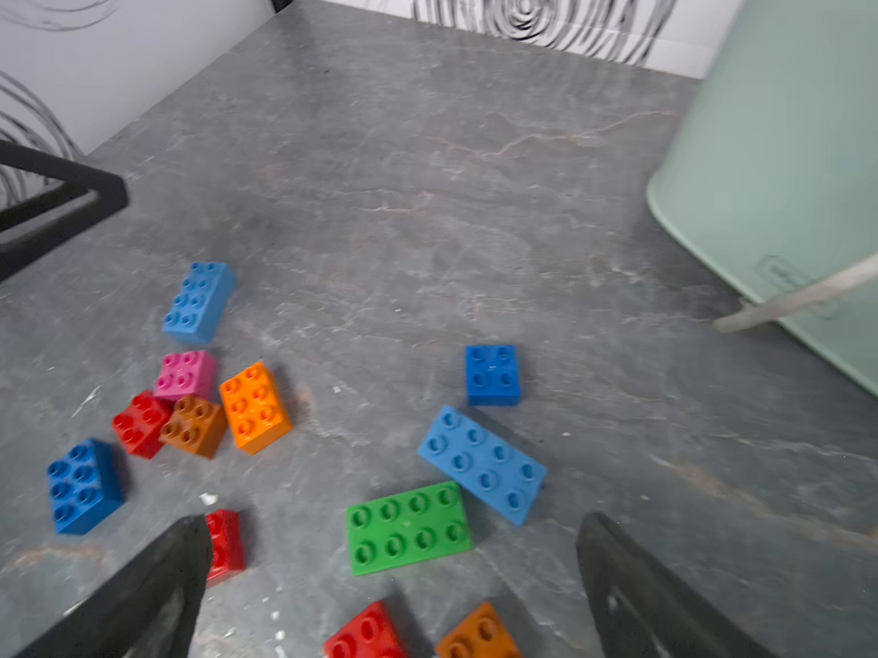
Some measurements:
Q: Suppose someone at the camera is told the green brick at pixel (408, 526) is rightward of the red square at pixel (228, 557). Were they told the truth?
A) no
B) yes
A: B) yes
Q: Would pushing the red square to the right, as seen from the camera, move it toward the blue brick at pixel (465, 450)?
A) no
B) yes
A: B) yes
Q: In the camera view, is neither 'the gripper is left of the blue brick at pixel (465, 450)' nor 'the blue brick at pixel (465, 450) is right of the gripper' false?
A) yes
B) no
A: A) yes
Q: Were the photo printed and hung upside down on a wall, which of the red square or the blue brick at pixel (465, 450) would be seen nearer the ceiling?
A) the blue brick
B) the red square
A: B) the red square
